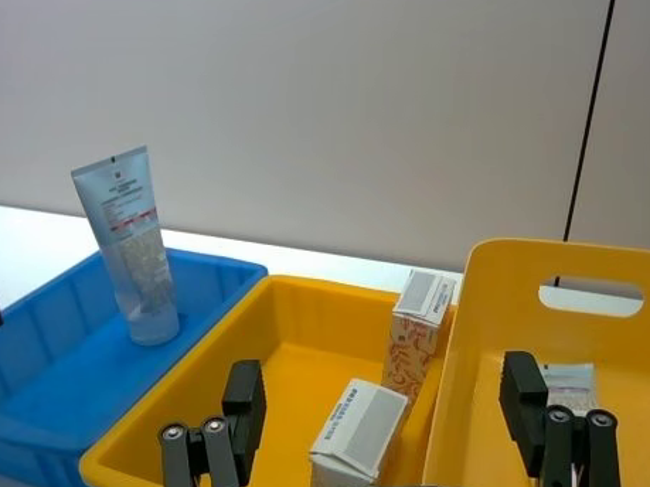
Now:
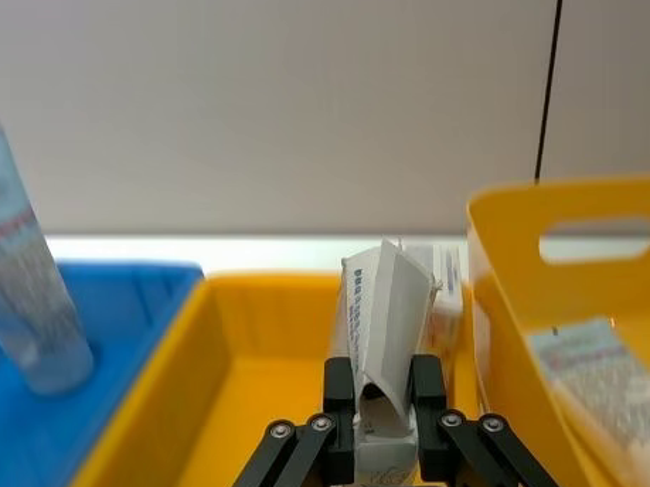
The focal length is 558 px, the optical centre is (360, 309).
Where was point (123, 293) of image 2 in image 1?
[209, 279]
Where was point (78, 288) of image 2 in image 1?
[177, 269]
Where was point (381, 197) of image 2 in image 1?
[431, 234]
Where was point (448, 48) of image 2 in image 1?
[496, 120]
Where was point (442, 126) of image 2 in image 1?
[486, 182]
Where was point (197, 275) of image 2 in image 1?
[263, 273]
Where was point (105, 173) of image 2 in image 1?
[216, 184]
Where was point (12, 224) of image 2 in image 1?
[141, 217]
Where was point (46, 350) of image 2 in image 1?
[146, 310]
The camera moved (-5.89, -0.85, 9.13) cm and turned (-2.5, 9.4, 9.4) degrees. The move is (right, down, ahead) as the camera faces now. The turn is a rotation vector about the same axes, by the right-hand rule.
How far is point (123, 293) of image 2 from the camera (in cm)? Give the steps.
Same point in image 1: (209, 279)
Lens distortion: small
With the camera's turn undone = (209, 279) rotated by (2.5, -9.4, -9.4) degrees = (100, 287)
Disparity in x = 100 − 123 = -23 px
Pixels from centre = 100 − 360 = -260 px
Depth = (focal length × move right − pixels from centre × move ahead) ÷ disparity = (558 × (-5.89) − (-260) × 9.13) ÷ (-23) = (-3286.62 − (-2373.8)) ÷ (-23) = -912.82 ÷ (-23) = 39.7 cm
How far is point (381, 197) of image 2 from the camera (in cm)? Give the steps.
Same point in image 1: (431, 234)
Lens distortion: small
With the camera's turn undone = (431, 234) rotated by (2.5, -9.4, -9.4) degrees = (324, 206)
Disparity in x = 324 − 381 = -57 px
Pixels from centre = 324 − 360 = -36 px
Depth = (focal length × move right − pixels from centre × move ahead) ÷ disparity = (558 × (-5.89) − (-36) × 9.13) ÷ (-57) = (-3286.62 − (-328.68)) ÷ (-57) = -2957.94 ÷ (-57) = 51.9 cm
